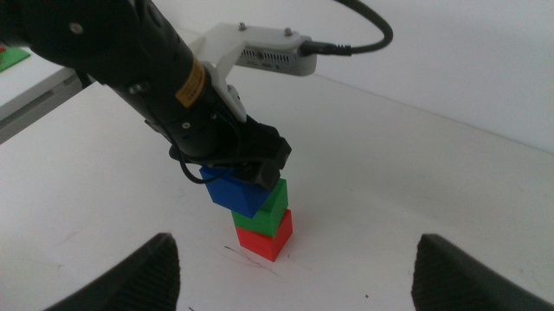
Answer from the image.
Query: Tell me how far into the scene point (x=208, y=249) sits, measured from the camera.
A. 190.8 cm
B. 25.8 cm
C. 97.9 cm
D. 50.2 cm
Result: D.
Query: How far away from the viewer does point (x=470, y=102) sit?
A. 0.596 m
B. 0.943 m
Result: A.
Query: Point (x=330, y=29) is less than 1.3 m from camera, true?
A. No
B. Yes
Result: B.
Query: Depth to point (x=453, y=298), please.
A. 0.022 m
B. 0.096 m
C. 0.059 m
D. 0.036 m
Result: B.
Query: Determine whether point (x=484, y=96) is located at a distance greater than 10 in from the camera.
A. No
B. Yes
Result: B.
